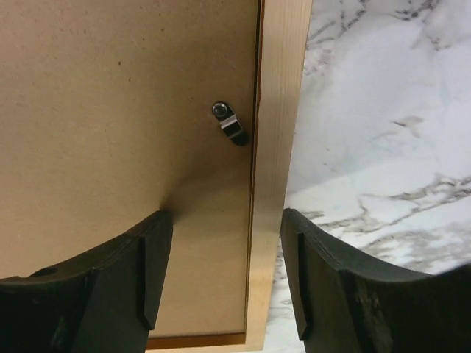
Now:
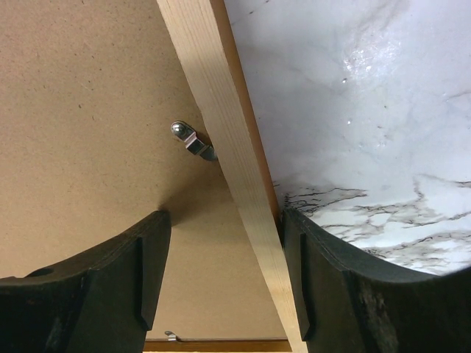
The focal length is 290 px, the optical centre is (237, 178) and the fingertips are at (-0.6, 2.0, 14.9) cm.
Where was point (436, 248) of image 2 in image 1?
[384, 248]
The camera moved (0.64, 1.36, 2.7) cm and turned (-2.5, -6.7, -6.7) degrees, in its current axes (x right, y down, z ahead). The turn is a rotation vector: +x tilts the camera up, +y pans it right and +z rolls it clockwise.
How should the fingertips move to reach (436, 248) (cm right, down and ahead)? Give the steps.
Match in image 1: (384, 248)
Lens distortion: small
Corrected for the turn = (384, 248) rotated by (2.5, 6.7, 6.7) degrees = (418, 259)
Parallax in x = 418 − 436 = -18 px
Pixels from centre = 418 − 237 = 181 px
Depth = (focal length × move right − pixels from centre × move ahead) ÷ parallax = (290 × 0.64 − 181 × 2.7) ÷ (-18) = (185.6 − 488.7) ÷ (-18) = -303.1 ÷ (-18) = 16.8 cm
Right of the camera ≈ 11.7 cm
Down from the camera ≈ 4.1 cm
Offset = (right, down, depth) − fingertips = (11.7, 4.1, 16.8) − (-0.6, 2.0, 14.9) = (12.3, 2.1, 1.9) cm
Between the fingers? no
